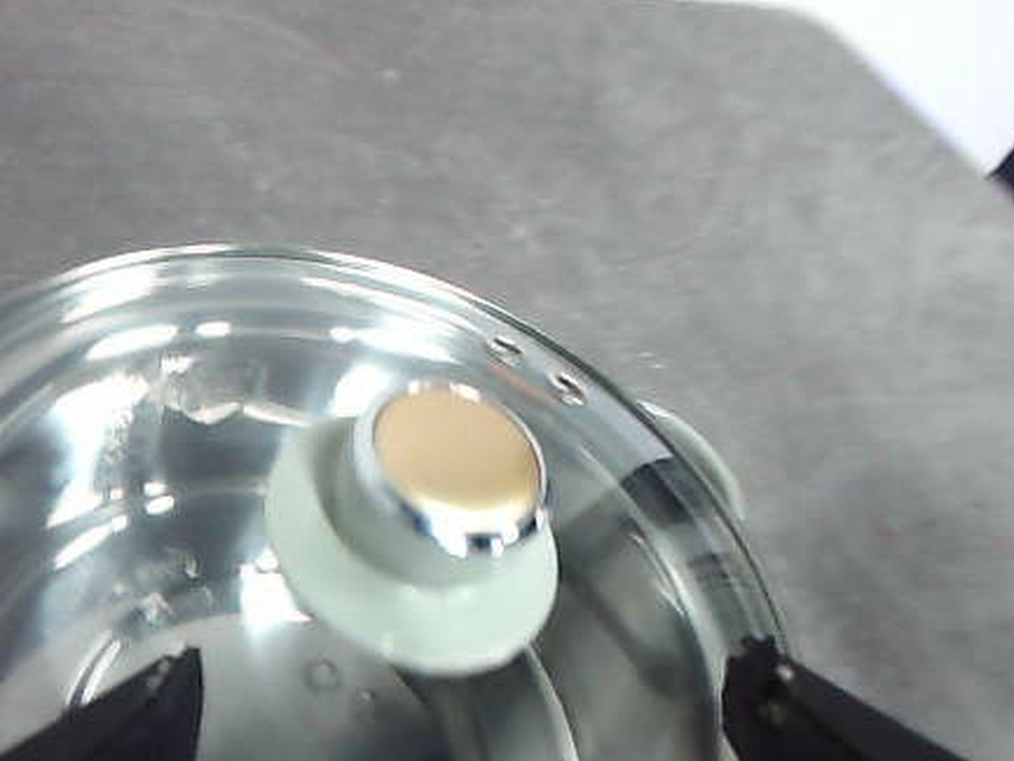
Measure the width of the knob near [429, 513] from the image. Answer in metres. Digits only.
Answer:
0.059
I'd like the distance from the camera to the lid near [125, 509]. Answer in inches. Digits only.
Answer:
12.5
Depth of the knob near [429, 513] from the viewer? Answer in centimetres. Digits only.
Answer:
21.8
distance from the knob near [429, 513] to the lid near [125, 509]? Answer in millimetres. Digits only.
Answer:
138
